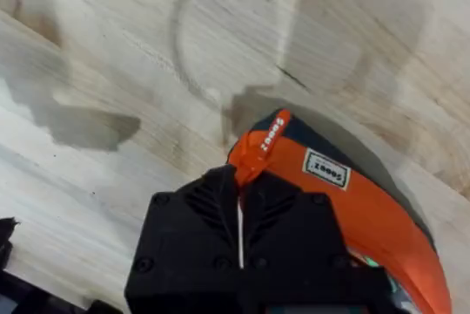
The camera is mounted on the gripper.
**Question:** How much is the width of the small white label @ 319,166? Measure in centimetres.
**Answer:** 1.5cm

